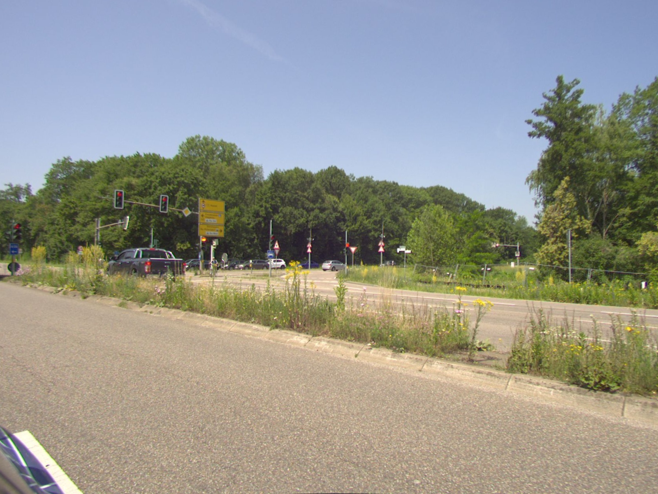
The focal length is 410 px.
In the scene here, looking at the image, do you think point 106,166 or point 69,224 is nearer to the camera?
point 69,224

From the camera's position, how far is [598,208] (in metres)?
49.9

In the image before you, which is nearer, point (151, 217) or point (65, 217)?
point (151, 217)

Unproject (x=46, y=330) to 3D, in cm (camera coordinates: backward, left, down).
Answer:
(-810, 547, 158)

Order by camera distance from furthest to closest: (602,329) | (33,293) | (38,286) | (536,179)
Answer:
(536,179) → (38,286) → (33,293) → (602,329)

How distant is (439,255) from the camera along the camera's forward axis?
39770 mm

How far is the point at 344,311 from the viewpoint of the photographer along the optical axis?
1208 cm

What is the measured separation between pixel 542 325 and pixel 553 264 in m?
34.1

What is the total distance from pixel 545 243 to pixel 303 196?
154ft

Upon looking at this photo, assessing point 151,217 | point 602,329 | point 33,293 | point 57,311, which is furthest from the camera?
point 151,217

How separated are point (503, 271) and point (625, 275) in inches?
474

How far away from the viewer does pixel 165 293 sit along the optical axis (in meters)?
10.2

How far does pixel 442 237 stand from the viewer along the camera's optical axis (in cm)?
3995

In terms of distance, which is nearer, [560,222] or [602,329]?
[602,329]

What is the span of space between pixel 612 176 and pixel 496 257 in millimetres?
13957

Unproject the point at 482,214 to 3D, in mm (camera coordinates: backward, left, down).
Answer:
(-43428, -16407, -3360)

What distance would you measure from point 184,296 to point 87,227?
2702 inches

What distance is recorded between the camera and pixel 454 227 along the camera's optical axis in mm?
43739

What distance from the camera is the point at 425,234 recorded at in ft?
130

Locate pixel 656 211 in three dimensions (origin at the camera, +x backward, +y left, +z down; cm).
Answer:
(-4070, -3318, -347)

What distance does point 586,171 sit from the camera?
147 ft

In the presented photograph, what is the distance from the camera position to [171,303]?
994cm

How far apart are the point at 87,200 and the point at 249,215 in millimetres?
26935
